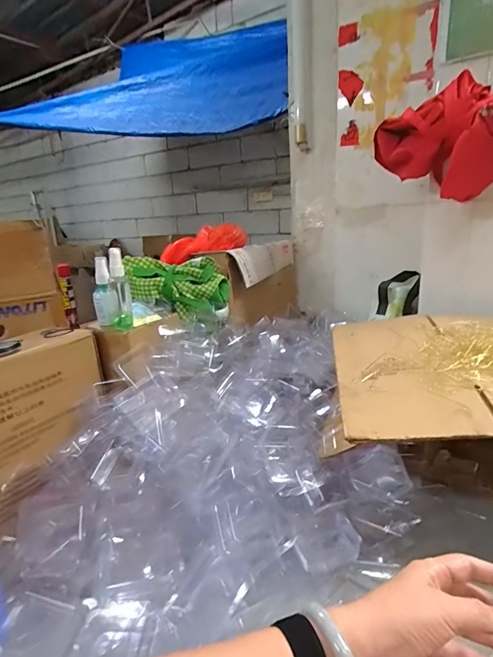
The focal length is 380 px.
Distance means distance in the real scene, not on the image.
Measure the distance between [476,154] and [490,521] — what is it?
0.580 metres

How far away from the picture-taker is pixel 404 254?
0.962 meters

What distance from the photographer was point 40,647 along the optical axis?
0.455 m

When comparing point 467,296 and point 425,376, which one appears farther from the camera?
point 467,296

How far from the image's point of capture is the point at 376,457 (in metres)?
0.605

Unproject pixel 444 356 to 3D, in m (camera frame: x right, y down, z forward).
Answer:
(0.304, 0.043, 0.580)

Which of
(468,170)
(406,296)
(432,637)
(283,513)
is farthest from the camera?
(406,296)

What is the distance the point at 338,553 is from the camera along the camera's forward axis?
487mm

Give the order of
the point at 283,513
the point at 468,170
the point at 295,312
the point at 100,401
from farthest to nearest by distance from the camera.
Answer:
the point at 295,312 → the point at 468,170 → the point at 100,401 → the point at 283,513

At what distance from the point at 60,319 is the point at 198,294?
1.142 feet

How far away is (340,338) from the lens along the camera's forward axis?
2.309 feet

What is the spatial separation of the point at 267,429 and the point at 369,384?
0.550 ft

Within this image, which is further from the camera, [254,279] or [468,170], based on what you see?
[254,279]

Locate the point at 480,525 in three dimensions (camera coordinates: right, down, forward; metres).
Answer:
(0.335, 0.283, 0.540)

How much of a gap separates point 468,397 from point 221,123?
2198 mm

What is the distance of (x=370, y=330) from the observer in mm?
720

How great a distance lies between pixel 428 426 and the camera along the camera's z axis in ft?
1.492

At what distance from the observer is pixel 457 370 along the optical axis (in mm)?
539

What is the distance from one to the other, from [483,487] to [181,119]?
88.48 inches

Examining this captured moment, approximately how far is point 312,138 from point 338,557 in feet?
3.179

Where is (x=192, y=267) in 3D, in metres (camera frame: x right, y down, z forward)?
(-0.112, -0.128, 0.787)

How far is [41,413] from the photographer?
1.954 ft

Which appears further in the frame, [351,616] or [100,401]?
[100,401]
